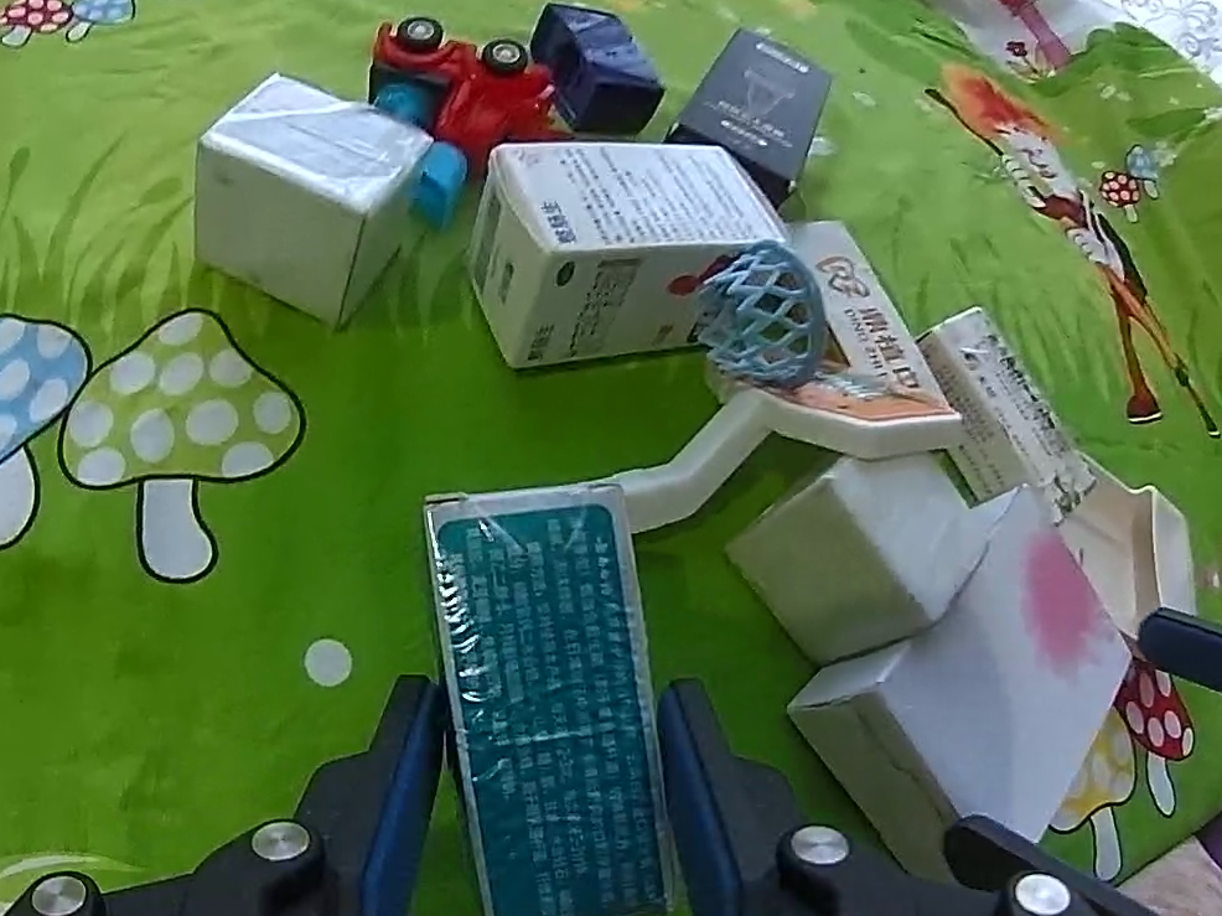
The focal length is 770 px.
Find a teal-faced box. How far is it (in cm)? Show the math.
Position in the image: (547, 683)
Edge pixels: (451, 724), (653, 695)
Span in the image = √((653 - 451)² + (724 - 695)²) = 204 px
True span ≈ 3.0 cm
Depth = focal length × true span / span in the image = 770 × 3.0 / 204 = 11.3 cm
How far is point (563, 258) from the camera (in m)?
0.155
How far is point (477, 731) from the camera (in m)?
0.106
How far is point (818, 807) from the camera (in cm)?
16.5
